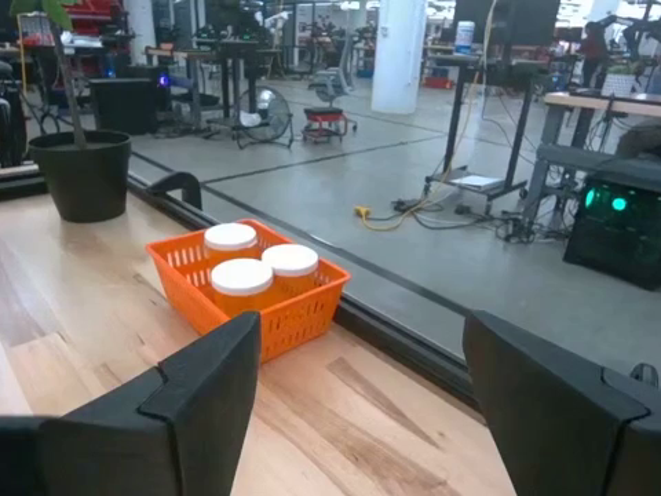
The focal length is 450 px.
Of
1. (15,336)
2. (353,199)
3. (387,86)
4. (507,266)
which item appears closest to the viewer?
(15,336)

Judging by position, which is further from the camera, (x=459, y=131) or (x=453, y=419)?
(x=459, y=131)

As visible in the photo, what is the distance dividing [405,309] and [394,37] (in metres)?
3.86

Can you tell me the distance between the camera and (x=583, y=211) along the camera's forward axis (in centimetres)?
242.4

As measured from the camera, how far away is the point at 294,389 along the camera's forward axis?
1.062 feet

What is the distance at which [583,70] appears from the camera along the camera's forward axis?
2603 millimetres

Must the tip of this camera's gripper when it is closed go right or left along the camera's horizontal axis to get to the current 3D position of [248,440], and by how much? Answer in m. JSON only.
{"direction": "left", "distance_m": 0.060}

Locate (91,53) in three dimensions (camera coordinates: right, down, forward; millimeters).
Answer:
(-2549, -2079, 4690)

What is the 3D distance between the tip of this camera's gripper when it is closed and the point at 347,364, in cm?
25.2

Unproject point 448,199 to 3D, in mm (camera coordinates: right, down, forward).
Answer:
(861, -358, 3298)

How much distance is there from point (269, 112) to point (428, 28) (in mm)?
2020

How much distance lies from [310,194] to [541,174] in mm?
1524

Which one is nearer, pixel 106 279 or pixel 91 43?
pixel 106 279

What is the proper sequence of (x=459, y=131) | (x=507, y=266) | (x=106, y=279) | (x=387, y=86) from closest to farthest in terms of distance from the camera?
(x=106, y=279), (x=507, y=266), (x=459, y=131), (x=387, y=86)

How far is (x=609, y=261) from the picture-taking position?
2355mm

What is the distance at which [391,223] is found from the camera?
286.2cm

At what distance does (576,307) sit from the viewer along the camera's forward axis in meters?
2.04

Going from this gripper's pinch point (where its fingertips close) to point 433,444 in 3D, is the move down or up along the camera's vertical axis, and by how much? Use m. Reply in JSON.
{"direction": "down", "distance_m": 0.107}

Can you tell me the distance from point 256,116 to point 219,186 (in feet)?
4.87

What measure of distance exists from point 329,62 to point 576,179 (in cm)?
332.9

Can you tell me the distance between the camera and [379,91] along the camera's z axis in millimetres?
5066

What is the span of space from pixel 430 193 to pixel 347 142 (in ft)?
5.11

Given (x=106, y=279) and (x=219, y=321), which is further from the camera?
(x=106, y=279)

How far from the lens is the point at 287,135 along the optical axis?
15.459 feet

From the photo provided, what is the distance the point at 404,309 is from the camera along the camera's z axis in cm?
196.3

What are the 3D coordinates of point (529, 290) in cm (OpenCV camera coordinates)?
(95.9, 20.3, 216.9)

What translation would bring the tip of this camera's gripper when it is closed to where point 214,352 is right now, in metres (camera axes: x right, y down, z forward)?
(-0.029, -0.001, -0.029)
